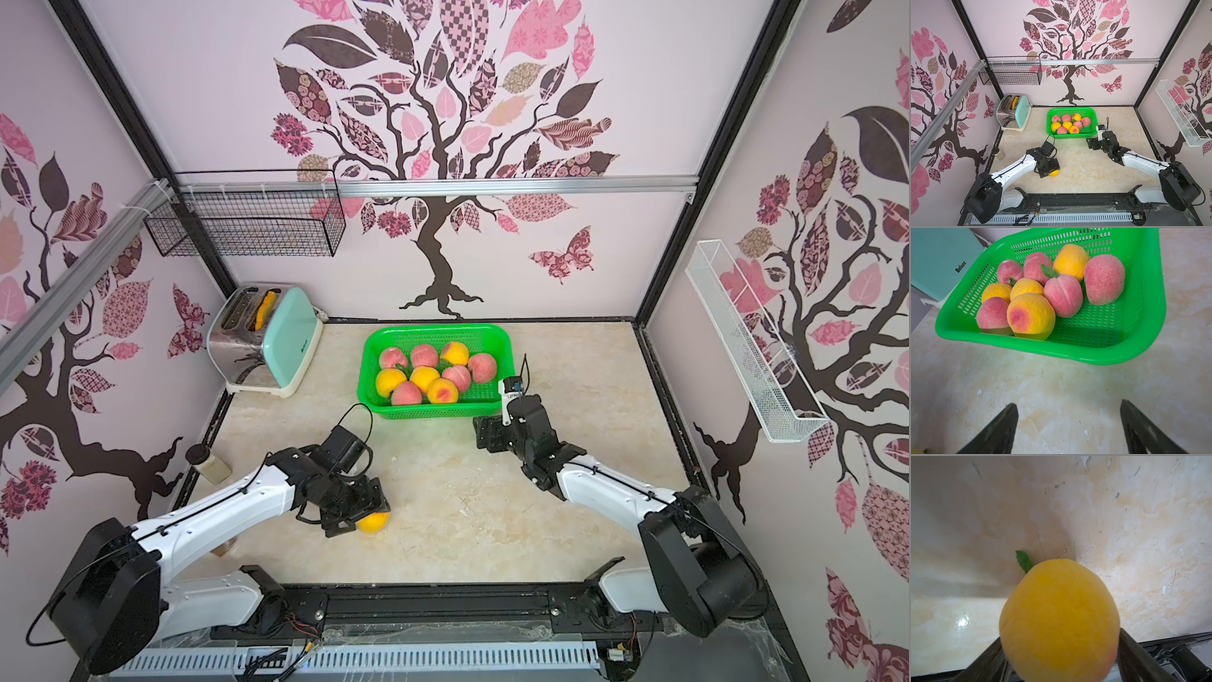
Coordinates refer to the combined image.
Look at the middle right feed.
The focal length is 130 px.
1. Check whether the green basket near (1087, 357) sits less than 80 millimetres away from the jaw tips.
yes
